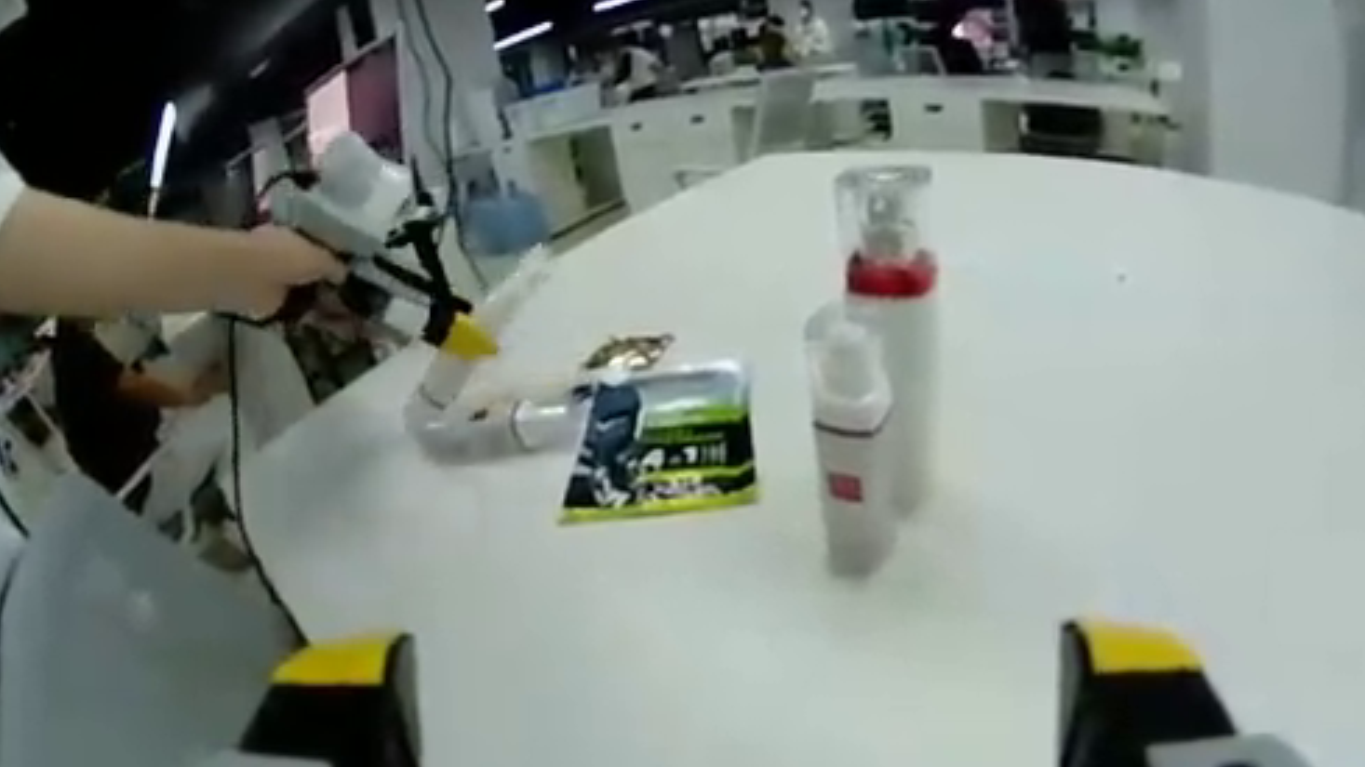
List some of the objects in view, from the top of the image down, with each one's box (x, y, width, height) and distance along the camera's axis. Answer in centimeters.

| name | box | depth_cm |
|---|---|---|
| green potted plant | [1094, 33, 50, 42] | 367.7 |
| white chair | [673, 70, 142, 120] | 193.0 |
| white bottle with red band | [837, 165, 104, 348] | 23.1 |
| blue plastic object | [463, 187, 87, 70] | 346.2 |
| white bottle with red band | [807, 304, 92, 273] | 21.7 |
| black and green packet | [561, 363, 198, 159] | 36.9 |
| clear plastic bottle | [416, 388, 170, 75] | 38.1 |

